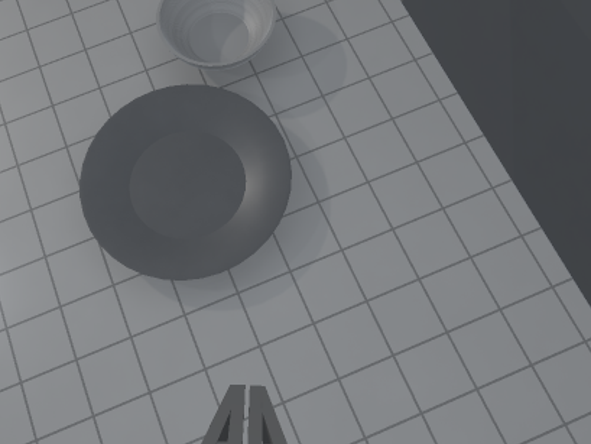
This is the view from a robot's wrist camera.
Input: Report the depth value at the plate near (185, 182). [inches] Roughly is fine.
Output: 17 inches
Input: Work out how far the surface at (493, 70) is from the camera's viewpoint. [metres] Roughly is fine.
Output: 0.99 metres
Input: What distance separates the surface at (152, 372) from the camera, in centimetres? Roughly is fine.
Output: 38 centimetres
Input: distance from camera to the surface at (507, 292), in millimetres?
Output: 415 millimetres
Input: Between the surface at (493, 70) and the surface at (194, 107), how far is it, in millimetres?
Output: 716 millimetres
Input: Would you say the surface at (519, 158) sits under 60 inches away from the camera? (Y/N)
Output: Y
